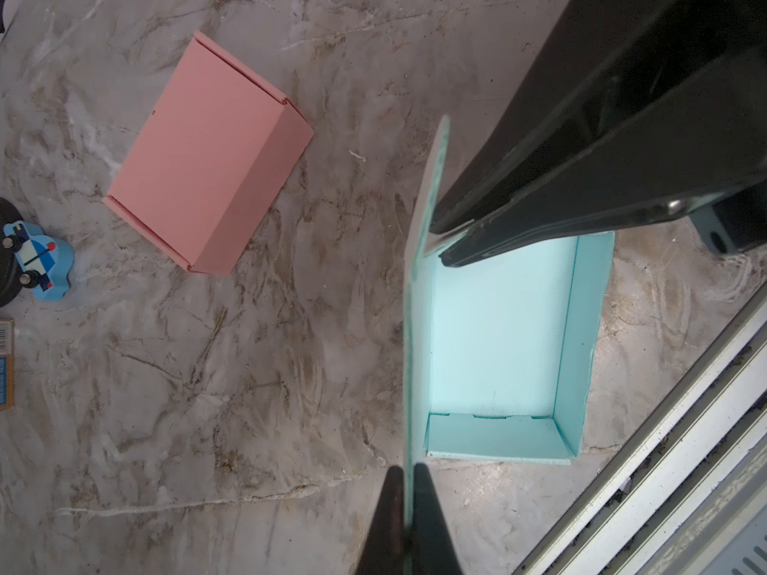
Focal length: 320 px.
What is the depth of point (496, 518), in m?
0.267
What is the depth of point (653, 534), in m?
0.249
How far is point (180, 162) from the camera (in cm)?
26.3
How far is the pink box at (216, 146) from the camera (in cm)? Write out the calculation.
Real span ≈ 15.2 cm
Opposite edges: (157, 246), (259, 76)
Span in pixels = √((259 - 157)² + (246 - 76)²) = 198 px
Distance from the camera = focal length · real span / span in pixels = 320 · 15.2 / 198 = 24.6 cm
